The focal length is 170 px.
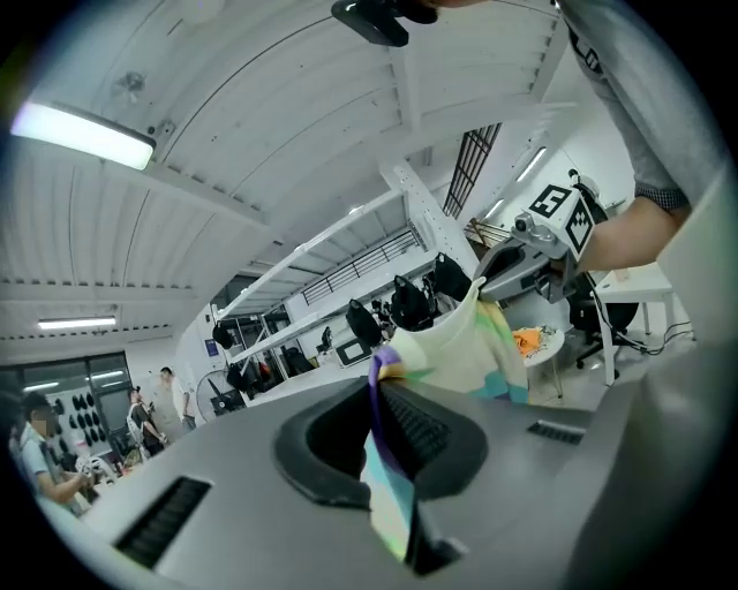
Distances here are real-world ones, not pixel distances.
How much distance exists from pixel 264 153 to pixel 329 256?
1111mm

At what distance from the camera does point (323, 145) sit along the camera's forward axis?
4.327 feet

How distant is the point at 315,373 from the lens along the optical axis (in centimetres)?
139.1

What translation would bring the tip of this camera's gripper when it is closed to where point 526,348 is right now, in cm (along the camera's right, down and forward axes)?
(91.7, 27.4, 67.4)

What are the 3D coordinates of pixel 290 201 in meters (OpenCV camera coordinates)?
(-0.881, -1.032, 1.711)

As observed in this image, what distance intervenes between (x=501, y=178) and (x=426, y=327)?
16.135ft

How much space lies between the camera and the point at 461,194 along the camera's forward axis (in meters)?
4.413

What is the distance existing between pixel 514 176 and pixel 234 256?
624.9 centimetres

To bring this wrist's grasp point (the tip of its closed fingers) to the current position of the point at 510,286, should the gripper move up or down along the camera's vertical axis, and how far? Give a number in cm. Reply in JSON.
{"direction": "up", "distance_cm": 6.1}

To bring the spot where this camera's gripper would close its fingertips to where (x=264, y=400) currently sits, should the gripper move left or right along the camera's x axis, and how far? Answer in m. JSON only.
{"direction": "left", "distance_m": 0.844}

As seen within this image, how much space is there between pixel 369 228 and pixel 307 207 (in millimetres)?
935

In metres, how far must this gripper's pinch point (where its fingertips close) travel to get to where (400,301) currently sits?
0.729

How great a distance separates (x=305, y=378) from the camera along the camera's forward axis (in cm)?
138.2

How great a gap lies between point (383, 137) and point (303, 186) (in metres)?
0.983

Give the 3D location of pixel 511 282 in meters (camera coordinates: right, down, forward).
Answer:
(0.169, -0.012, 0.171)

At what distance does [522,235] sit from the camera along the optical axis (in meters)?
0.182

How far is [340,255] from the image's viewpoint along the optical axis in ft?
4.725

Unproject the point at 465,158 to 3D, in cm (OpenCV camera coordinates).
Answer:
(236.1, -330.5, 328.3)

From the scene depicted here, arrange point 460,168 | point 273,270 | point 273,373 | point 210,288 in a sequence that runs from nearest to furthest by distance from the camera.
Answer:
point 273,270 → point 210,288 → point 460,168 → point 273,373

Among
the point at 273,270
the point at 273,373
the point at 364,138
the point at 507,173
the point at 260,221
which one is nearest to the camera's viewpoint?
the point at 273,270

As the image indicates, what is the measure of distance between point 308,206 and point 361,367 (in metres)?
1.655

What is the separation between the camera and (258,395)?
13.476 ft

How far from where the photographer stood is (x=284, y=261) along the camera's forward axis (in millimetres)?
1076

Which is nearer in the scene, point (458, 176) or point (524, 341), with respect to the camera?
point (524, 341)

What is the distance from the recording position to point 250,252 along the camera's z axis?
1950 mm

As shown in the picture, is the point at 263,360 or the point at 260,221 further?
the point at 263,360

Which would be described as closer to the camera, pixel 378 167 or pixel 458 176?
pixel 378 167
